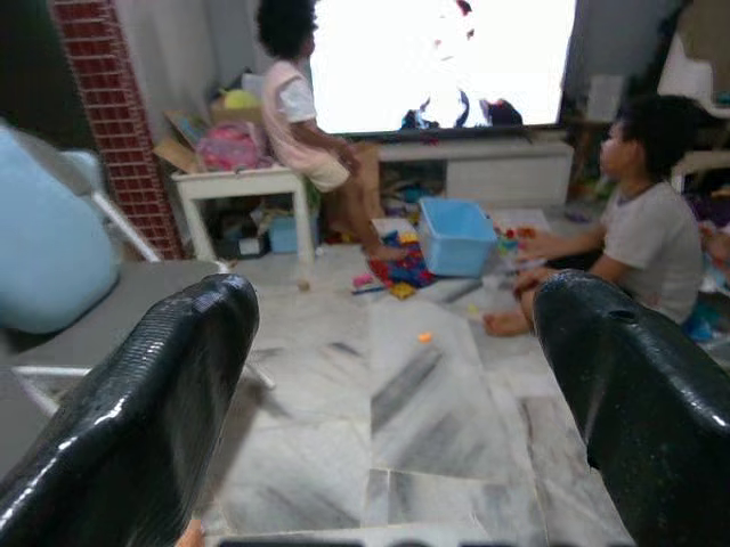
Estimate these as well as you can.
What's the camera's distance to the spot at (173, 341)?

Roughly 6.6 cm.

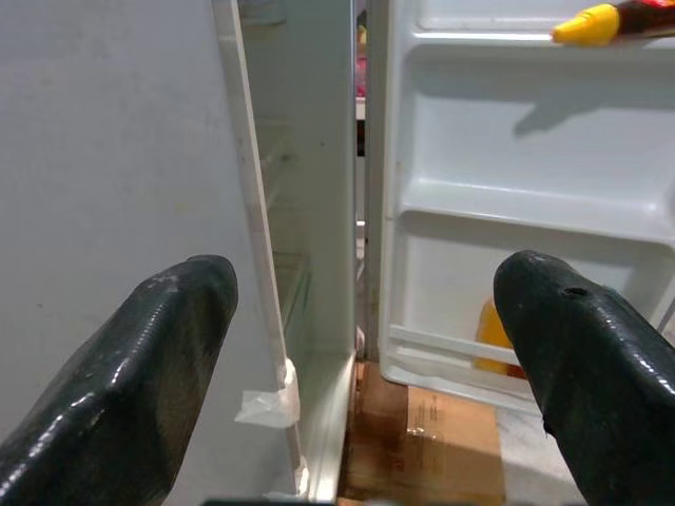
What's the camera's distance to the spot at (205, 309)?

Roughly 8.2 cm.

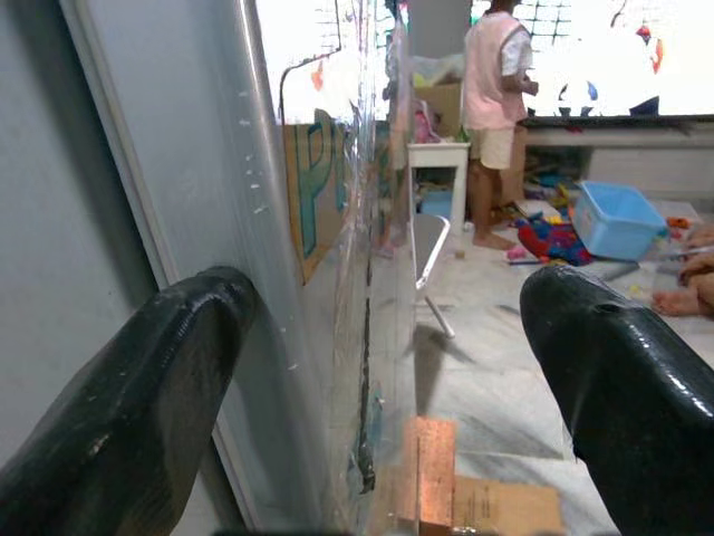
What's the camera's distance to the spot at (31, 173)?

Roughly 8.9 cm.

